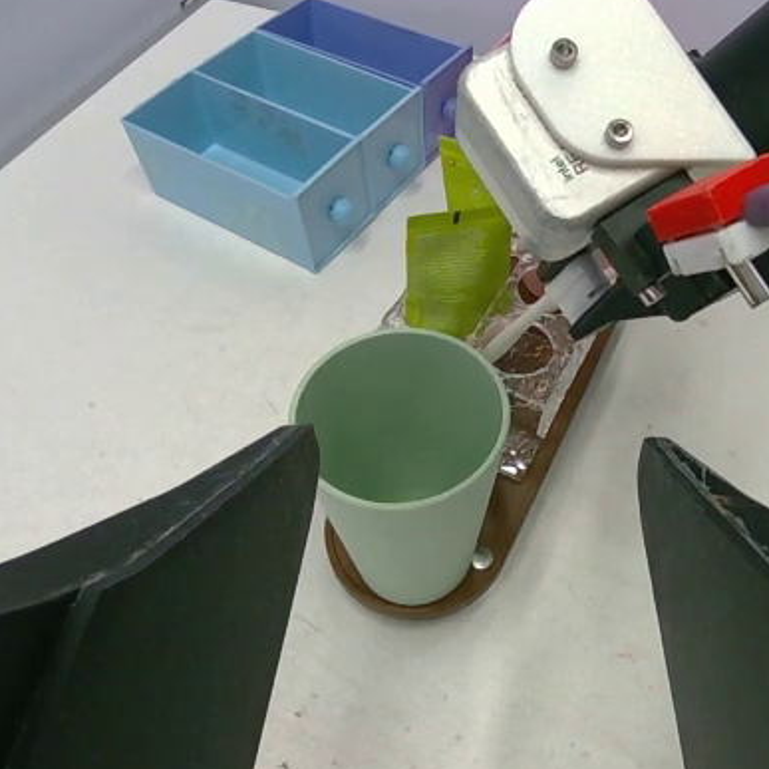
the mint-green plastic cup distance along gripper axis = 134 millimeters
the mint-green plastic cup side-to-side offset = left: 41 millimeters
